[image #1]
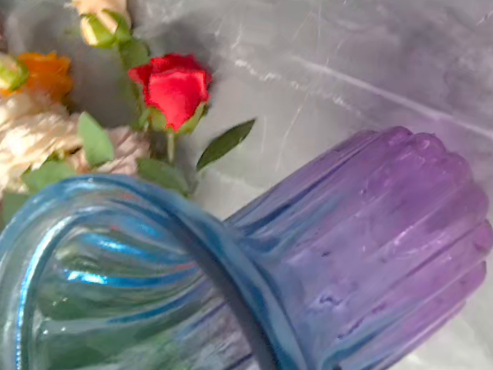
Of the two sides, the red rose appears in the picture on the left.
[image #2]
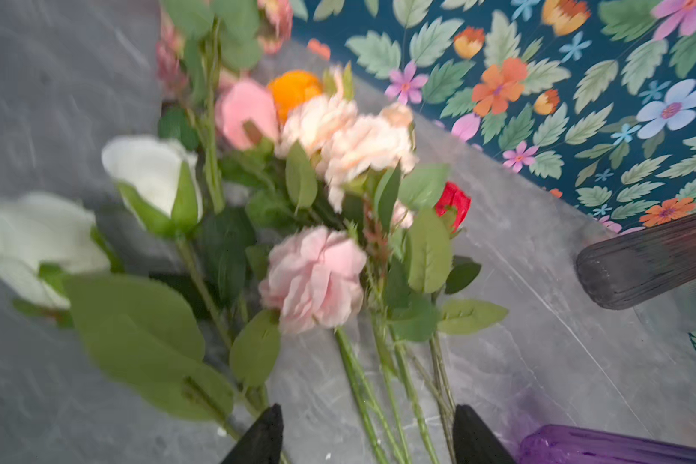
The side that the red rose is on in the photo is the right.
